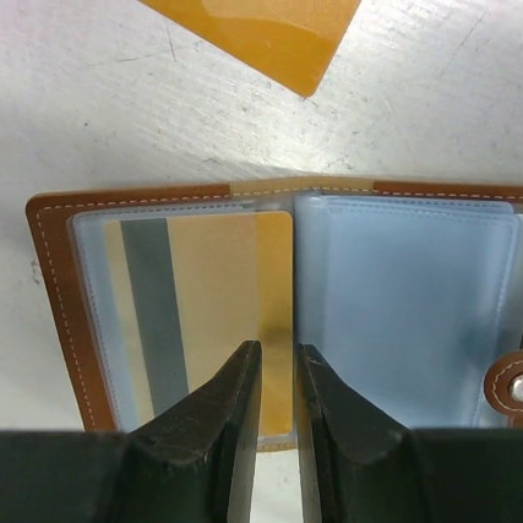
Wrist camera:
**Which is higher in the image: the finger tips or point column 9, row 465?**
The finger tips

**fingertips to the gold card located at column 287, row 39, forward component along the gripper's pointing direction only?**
Around 56mm

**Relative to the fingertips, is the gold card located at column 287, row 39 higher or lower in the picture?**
Higher

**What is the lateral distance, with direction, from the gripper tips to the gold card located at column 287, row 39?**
Right 3mm

